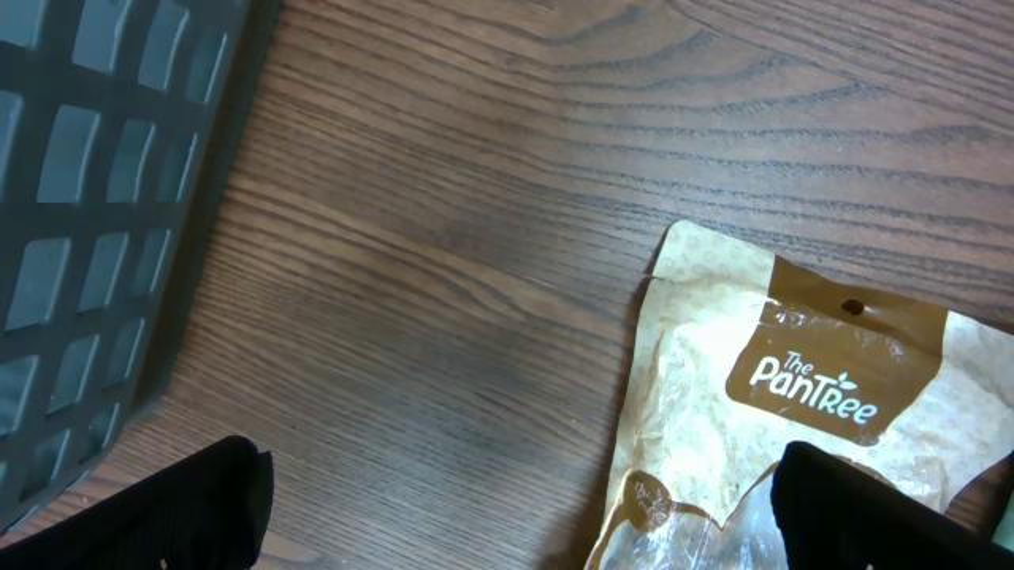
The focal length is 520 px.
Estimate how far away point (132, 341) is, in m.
0.20
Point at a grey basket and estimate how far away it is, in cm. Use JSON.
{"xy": [114, 64], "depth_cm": 14.0}
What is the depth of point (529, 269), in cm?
23.0
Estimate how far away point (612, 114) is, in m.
0.22
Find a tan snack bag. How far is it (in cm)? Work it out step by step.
Location: (786, 357)
Opposite edges: (628, 393), (984, 470)
Apparent size = √((984 - 628)² + (470 - 393)²) = 364 px
Real size ≈ 14.7 cm
Depth = focal length · real size / apparent size = 520 · 14.7 / 364 = 21.0 cm
